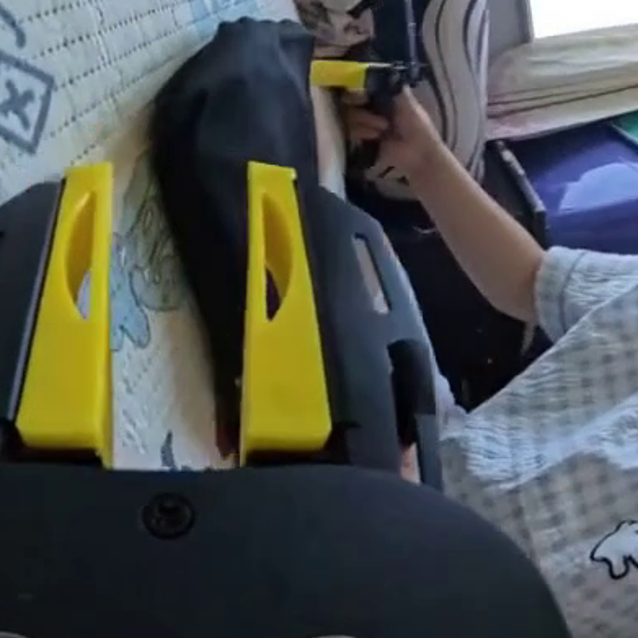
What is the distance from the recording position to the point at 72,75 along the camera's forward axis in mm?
131

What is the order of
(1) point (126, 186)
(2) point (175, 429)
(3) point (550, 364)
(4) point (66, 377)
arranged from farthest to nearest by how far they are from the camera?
(3) point (550, 364), (2) point (175, 429), (1) point (126, 186), (4) point (66, 377)

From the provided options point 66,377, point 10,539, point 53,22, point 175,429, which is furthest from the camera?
point 175,429

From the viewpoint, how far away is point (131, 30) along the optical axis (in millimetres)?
161

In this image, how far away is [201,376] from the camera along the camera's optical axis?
250 mm

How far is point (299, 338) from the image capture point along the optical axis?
0.275 ft

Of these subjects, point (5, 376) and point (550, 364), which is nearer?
point (5, 376)

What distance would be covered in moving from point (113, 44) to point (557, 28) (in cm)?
155.4

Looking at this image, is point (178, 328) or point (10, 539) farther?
point (178, 328)

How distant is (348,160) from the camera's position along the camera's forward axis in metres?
0.760

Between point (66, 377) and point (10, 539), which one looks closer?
point (10, 539)

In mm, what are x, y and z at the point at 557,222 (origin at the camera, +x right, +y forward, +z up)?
(501, 909, 160)

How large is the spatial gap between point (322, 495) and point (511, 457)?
1.534ft

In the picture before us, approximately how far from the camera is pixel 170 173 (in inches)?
7.56

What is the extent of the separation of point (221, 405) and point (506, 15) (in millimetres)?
1332

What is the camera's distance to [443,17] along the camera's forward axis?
0.653 metres

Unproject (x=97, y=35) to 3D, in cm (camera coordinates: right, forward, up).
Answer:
(-8.5, 14.0, 10.9)

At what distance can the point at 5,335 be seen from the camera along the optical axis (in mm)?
69

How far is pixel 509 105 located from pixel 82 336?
4.215ft

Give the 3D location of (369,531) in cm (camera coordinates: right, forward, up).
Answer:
(0.8, 6.0, -2.8)

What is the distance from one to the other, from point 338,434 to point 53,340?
0.165 feet

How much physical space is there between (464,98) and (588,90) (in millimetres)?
596

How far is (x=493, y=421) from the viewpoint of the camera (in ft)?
1.678
